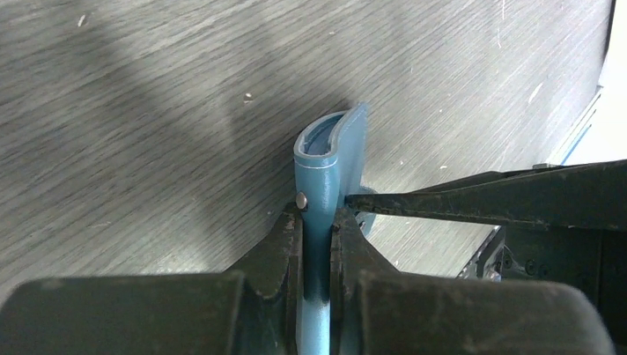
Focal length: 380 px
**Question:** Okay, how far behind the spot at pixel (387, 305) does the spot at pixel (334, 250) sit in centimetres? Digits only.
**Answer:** 6.4

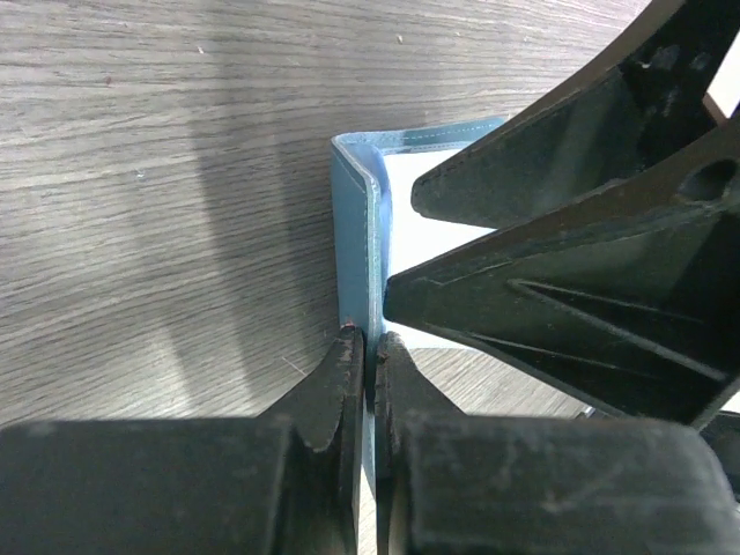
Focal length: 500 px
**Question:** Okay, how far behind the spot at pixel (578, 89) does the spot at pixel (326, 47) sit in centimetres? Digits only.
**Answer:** 4.5

